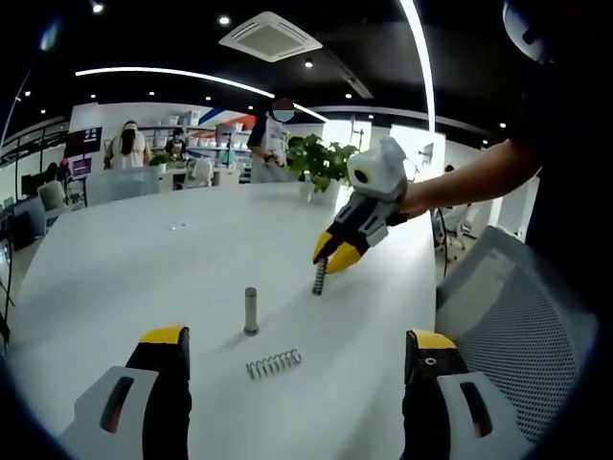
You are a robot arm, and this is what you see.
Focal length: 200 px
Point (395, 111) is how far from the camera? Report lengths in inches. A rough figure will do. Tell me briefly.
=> 152 inches from the camera.
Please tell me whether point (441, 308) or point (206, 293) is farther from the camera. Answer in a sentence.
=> The more distant is point (441, 308).
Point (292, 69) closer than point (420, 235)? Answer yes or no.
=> No
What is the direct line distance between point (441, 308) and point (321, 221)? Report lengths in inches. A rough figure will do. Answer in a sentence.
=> I get 17 inches.
